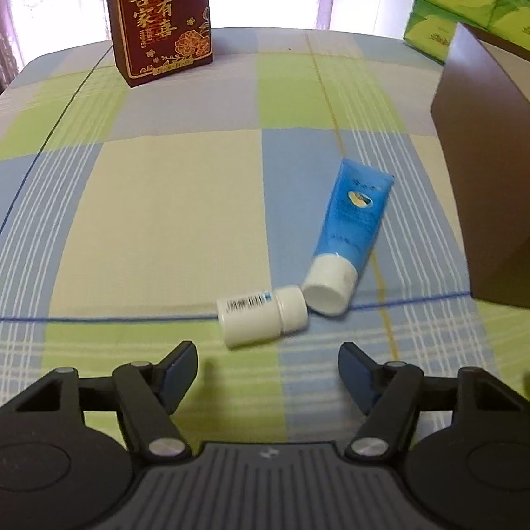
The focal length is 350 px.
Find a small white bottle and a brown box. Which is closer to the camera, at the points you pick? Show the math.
Small white bottle: at (260, 315), depth ~ 17.9 cm
Brown box: at (159, 7), depth ~ 25.6 cm
Compare the depths: 17.9 < 25.6
Closer: small white bottle
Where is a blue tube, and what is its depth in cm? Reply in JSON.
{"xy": [360, 192], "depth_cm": 24.4}
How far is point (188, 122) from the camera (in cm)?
29.1
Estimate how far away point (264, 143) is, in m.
0.28
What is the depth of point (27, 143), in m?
0.27
